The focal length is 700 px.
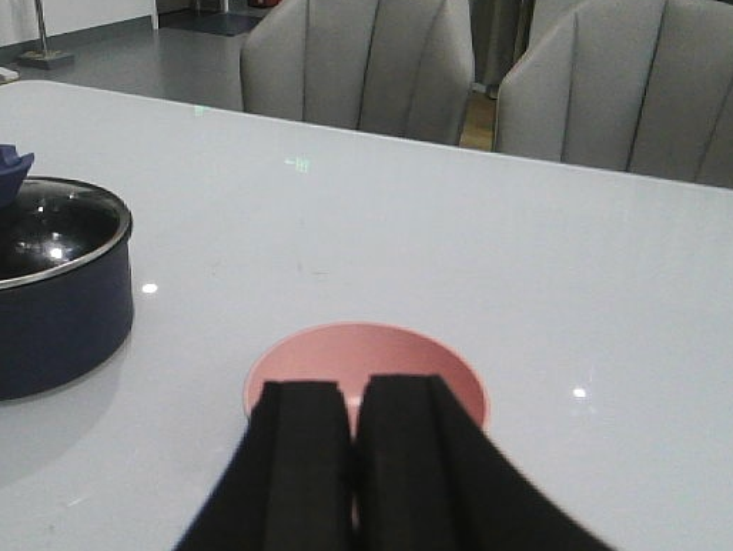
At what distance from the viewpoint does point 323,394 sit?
0.356 ft

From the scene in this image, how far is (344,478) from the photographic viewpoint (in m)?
0.091

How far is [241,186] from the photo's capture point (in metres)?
0.781

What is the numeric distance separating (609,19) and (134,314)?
104.2cm

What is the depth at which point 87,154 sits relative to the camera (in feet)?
2.754

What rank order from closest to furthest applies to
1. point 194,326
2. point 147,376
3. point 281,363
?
1. point 281,363
2. point 147,376
3. point 194,326

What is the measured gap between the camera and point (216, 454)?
16.67 inches

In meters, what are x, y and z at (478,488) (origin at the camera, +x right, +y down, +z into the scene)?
(0.013, 0.025, 0.086)

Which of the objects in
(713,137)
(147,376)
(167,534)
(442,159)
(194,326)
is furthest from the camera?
(713,137)

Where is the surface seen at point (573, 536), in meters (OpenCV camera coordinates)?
(0.022, 0.027, 0.077)

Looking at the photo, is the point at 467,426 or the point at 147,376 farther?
the point at 147,376

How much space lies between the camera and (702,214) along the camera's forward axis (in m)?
0.780

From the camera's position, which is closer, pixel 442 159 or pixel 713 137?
pixel 442 159

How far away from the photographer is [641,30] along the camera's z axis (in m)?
1.240

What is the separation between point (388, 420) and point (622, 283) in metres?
0.577

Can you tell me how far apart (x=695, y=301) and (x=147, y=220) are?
20.01 inches

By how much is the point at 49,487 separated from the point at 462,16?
45.72 inches

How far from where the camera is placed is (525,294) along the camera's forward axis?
60.8 cm

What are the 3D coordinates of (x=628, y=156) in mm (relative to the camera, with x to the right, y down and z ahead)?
(472, -216, 1287)

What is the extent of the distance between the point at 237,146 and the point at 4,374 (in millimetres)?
512

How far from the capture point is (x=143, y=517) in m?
0.380

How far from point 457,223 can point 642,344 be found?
23.3 cm

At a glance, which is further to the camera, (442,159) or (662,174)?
(662,174)
